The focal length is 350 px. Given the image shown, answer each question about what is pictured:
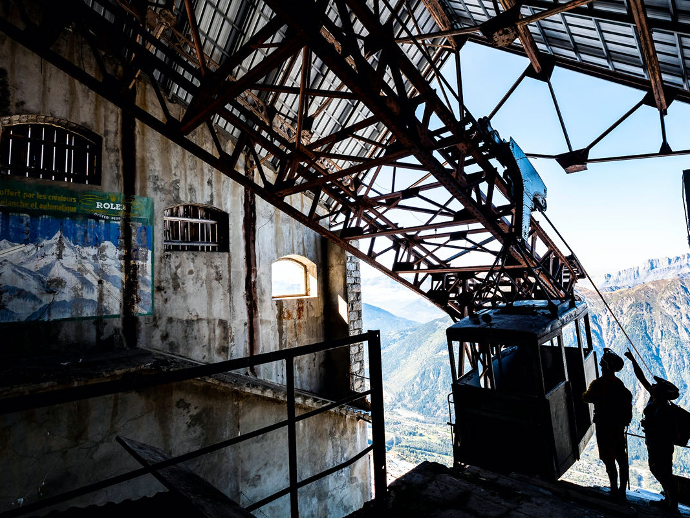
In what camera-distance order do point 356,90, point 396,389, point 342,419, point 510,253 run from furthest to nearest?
point 396,389 > point 342,419 > point 510,253 > point 356,90

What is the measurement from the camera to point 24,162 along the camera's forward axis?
19.4 feet

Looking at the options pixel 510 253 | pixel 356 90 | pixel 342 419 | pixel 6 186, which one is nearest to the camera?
pixel 356 90

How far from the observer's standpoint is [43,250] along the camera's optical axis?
5.89 meters

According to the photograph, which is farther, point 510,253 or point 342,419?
point 342,419

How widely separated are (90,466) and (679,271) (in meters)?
82.6

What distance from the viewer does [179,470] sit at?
236cm

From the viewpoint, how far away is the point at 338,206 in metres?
10.3

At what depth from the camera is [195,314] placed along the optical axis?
760 cm

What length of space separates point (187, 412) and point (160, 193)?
4.39 m

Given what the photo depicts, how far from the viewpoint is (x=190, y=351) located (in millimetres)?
7464

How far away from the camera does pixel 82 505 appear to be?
17.4 ft

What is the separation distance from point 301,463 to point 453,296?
5852 mm

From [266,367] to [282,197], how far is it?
4.44m

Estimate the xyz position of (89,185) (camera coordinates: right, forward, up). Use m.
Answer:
(-4.80, 6.47, 1.38)

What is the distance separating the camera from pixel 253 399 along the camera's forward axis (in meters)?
7.03

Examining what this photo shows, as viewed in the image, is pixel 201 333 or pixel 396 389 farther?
pixel 396 389

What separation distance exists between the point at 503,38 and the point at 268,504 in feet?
29.3

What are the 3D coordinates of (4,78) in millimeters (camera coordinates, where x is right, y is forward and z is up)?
(-5757, 5749, 3044)

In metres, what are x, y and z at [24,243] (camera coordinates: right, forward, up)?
(-5.38, 5.72, 0.26)

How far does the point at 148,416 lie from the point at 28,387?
75.5 inches

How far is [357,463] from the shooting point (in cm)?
948

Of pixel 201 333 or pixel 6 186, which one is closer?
pixel 6 186
